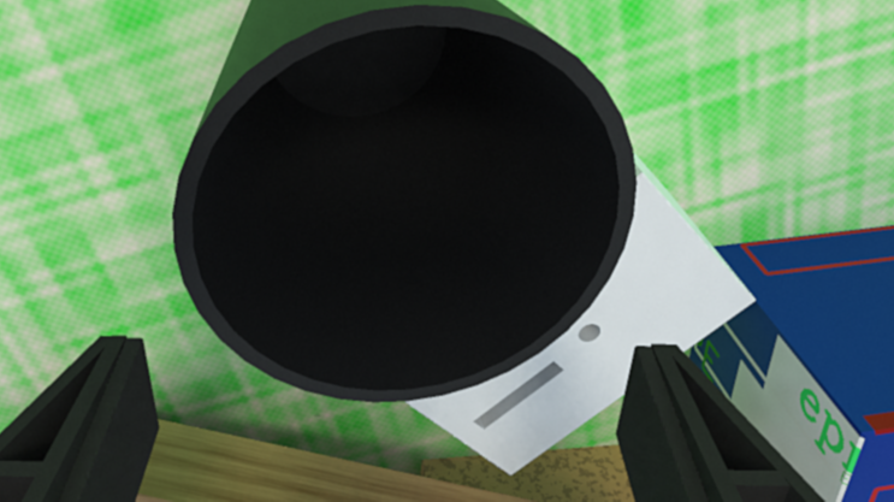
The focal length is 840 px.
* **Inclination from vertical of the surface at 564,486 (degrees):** 0
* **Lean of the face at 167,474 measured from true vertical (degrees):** 0
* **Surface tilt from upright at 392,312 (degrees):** 7
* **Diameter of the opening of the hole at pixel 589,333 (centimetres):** 0.6
